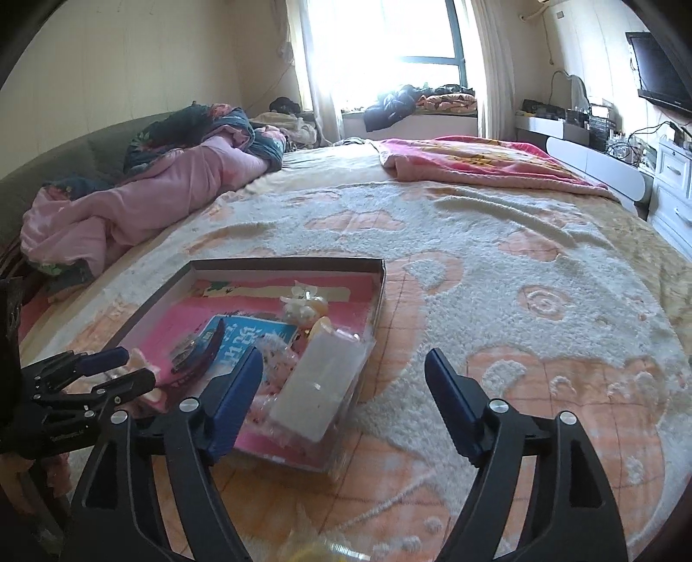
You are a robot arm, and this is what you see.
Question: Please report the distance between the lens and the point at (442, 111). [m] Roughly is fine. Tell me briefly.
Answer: Estimated at 2.1 meters.

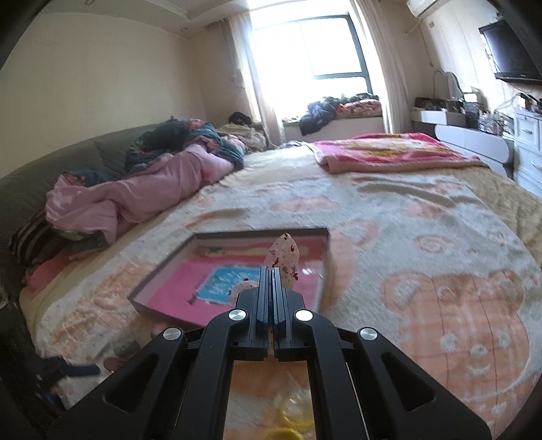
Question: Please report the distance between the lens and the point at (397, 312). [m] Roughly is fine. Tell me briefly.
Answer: Estimated at 0.2 meters.

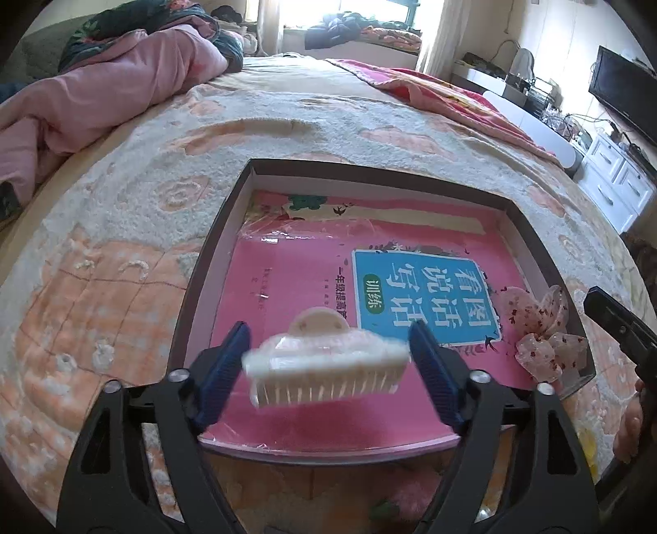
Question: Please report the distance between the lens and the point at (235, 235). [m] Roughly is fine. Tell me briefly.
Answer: Estimated at 0.2 meters.

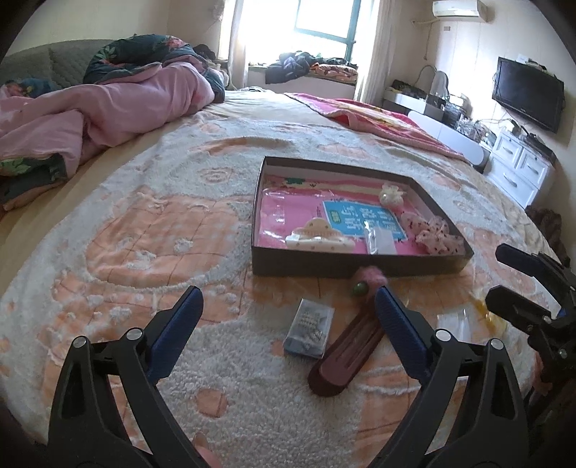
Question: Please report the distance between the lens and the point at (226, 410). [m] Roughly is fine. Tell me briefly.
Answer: Estimated at 0.1 meters.

